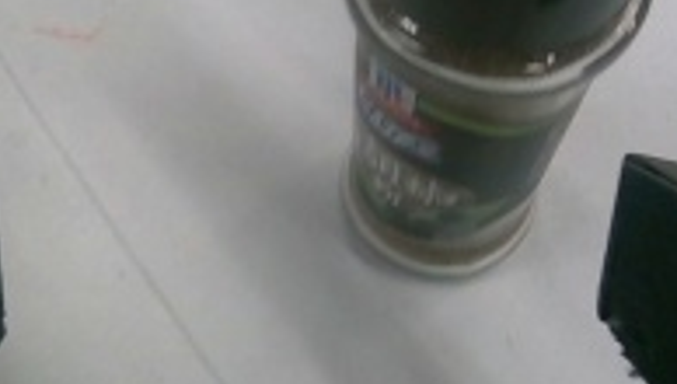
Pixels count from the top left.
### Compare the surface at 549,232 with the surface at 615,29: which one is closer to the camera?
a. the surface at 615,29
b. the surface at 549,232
a

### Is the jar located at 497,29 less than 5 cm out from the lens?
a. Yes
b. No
b

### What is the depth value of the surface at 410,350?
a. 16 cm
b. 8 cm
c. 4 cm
a

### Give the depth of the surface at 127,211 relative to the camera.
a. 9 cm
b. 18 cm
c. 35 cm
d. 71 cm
b

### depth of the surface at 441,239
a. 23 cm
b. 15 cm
b

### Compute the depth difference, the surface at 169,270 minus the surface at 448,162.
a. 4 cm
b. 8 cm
a

